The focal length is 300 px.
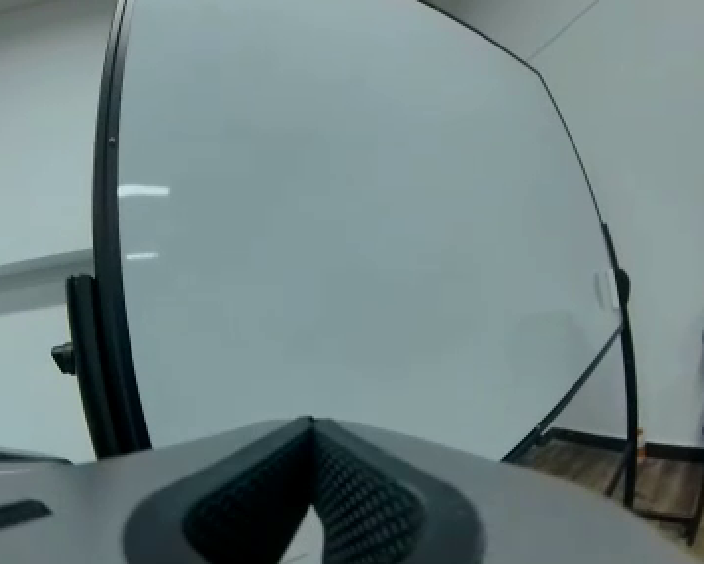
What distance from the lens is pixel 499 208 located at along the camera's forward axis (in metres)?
0.458

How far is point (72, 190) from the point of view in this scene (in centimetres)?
76.0

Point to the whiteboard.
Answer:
(335,179)

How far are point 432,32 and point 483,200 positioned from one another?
0.392 meters

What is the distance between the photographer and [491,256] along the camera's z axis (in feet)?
1.378

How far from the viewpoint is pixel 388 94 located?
373 millimetres

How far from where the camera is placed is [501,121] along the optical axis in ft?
1.822

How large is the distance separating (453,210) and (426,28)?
42.9 cm

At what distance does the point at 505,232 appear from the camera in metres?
0.455

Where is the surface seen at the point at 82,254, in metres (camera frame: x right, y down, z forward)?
(-0.916, -0.085, 0.780)

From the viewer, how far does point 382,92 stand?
36.7cm

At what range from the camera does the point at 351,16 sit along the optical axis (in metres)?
0.373

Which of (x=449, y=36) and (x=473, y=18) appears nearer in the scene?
(x=449, y=36)

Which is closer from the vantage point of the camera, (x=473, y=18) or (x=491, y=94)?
(x=491, y=94)

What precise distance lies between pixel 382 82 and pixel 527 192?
0.361 metres

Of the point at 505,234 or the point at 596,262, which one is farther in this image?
the point at 596,262

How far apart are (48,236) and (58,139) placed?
0.406m

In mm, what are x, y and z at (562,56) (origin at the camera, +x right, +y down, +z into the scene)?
(1139, -1147, 1173)
